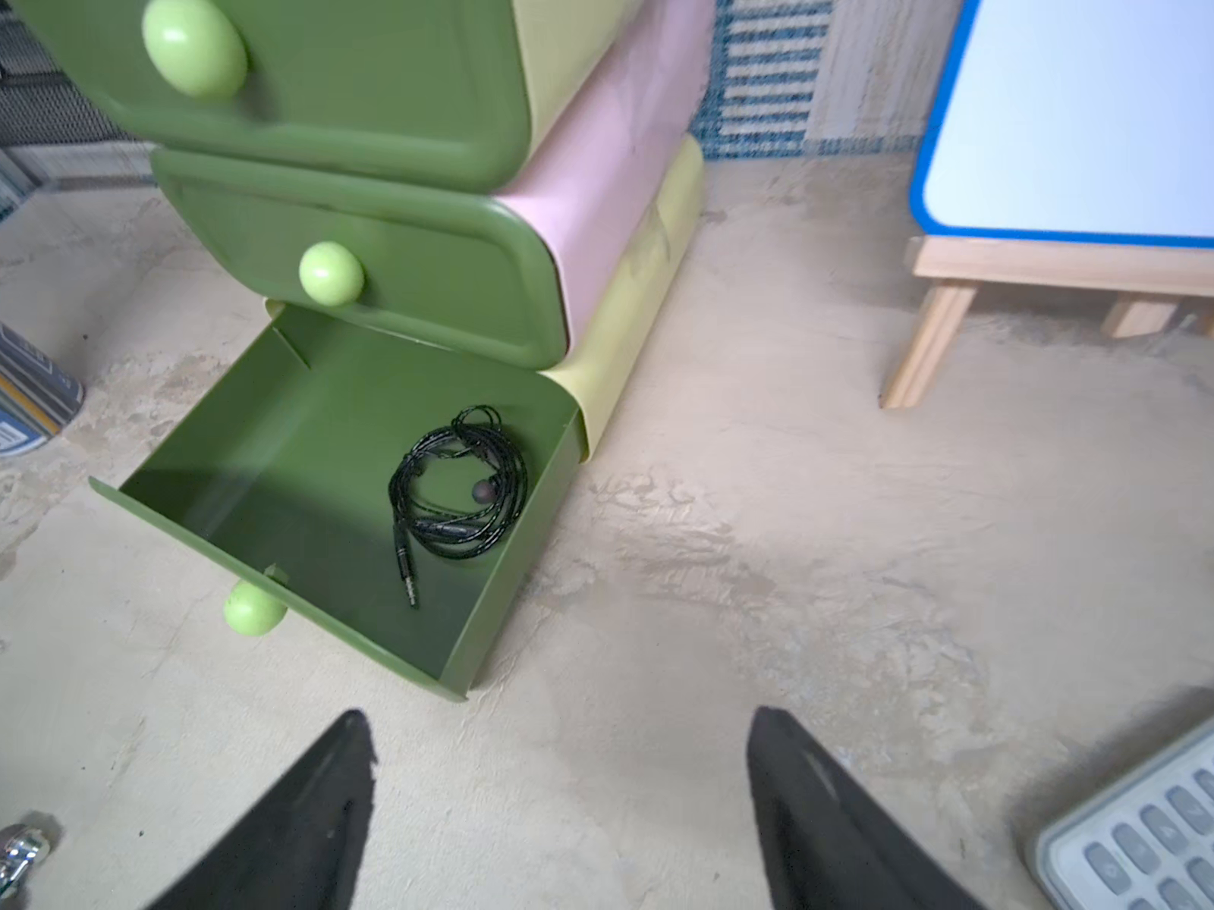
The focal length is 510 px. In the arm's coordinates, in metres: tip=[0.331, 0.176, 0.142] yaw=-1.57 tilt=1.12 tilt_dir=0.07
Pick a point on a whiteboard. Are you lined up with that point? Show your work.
Whiteboard: at (1114, 118)
Where the gripper would land if it went straight down: (610, 808)
Offset right in the picture ≈ 0.201 m
Offset up in the picture ≈ 0.188 m
Picture right, in the arm's axes = (cos(yaw), sin(yaw)) = (cos(-1.57), sin(-1.57)) = (0.001, -1.000)
Picture up, in the arm's axes = (-sin(yaw), cos(yaw)) = (1.000, 0.001)
Move = offset right × picture right + offset up × picture up = 0.201 × (0.001, -1.000) + 0.188 × (1.000, 0.001) = (0.188, -0.201) m
Target = tip + move = (0.331, 0.176) + (0.188, -0.201) = (0.519, -0.025) m
Length of the move = √(0.188² + (-0.201)²) = 0.275 m
Lined up (within 0.02 m)? 0.275 ≥ 0.02, so no
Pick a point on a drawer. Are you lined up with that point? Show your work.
Drawer: at (457, 267)
Where the gripper would land if it went straight down: (610, 808)
Offset right in the picture ≈ -0.041 m
Offset up in the picture ≈ 0.147 m
Picture right, in the arm's axes = (cos(yaw), sin(yaw)) = (cos(-1.57), sin(-1.57)) = (0.001, -1.000)
Picture up, in the arm's axes = (-sin(yaw), cos(yaw)) = (1.000, 0.001)
Move = offset right × picture right + offset up × picture up = -0.041 × (0.001, -1.000) + 0.147 × (1.000, 0.001) = (0.147, 0.041) m
Target = tip + move = (0.331, 0.176) + (0.147, 0.041) = (0.478, 0.217) m
Length of the move = √(0.147² + 0.041²) = 0.153 m
Lined up (within 0.02 m)? 0.153 ≥ 0.02, so no
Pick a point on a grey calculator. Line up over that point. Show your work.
Grey calculator: at (1120, 851)
Where the gripper would land if it went straight down: (610, 808)
Offset right in the picture ≈ 0.164 m
Offset up in the picture ≈ -0.012 m
Picture right, in the arm's axes = (cos(yaw), sin(yaw)) = (cos(-1.57), sin(-1.57)) = (0.001, -1.000)
Picture up, in the arm's axes = (-sin(yaw), cos(yaw)) = (1.000, 0.001)
Move = offset right × picture right + offset up × picture up = 0.164 × (0.001, -1.000) + (-0.012) × (1.000, 0.001) = (-0.012, -0.164) m
Target = tip + move = (0.331, 0.176) + (-0.012, -0.164) = (0.319, 0.012) m
Length of the move = √((-0.012)² + (-0.164)²) = 0.164 m
Lined up already (within 0.02 m)? 0.164 ≥ 0.02, so no
